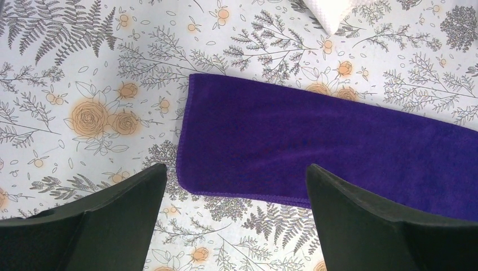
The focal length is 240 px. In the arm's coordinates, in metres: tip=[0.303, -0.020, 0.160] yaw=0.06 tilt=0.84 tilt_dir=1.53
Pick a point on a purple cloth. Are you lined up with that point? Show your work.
Purple cloth: at (264, 129)
Spot straight below the gripper: (223, 149)
Offset right in the picture ≈ 0.052 m
Offset up in the picture ≈ 0.025 m
Picture right, in the arm's axes = (cos(yaw), sin(yaw)) = (cos(0.06), sin(0.06)) = (0.998, 0.060)
Picture up, in the arm's axes = (-sin(yaw), cos(yaw)) = (-0.060, 0.998)
Move = offset right × picture right + offset up × picture up = 0.052 × (0.998, 0.060) + 0.025 × (-0.060, 0.998) = (0.050, 0.028) m
New position = tip + move = (0.303, -0.020) + (0.050, 0.028) = (0.353, 0.008) m
Distance to move = √(0.050² + 0.028²) = 0.057 m
Lined up (within 0.02 m)? 0.057 ≥ 0.02, so no
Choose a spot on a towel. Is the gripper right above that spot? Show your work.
Towel: at (327, 17)
Spot straight below the gripper: (223, 149)
Offset right in the picture ≈ 0.127 m
Offset up in the picture ≈ 0.165 m
Picture right, in the arm's axes = (cos(yaw), sin(yaw)) = (cos(0.06), sin(0.06)) = (0.998, 0.060)
Picture up, in the arm's axes = (-sin(yaw), cos(yaw)) = (-0.060, 0.998)
Move = offset right × picture right + offset up × picture up = 0.127 × (0.998, 0.060) + 0.165 × (-0.060, 0.998) = (0.117, 0.172) m
New position = tip + move = (0.303, -0.020) + (0.117, 0.172) = (0.420, 0.152) m
Distance to move = √(0.117² + 0.172²) = 0.208 m
Lined up (within 0.02 m)? 0.208 ≥ 0.02, so no
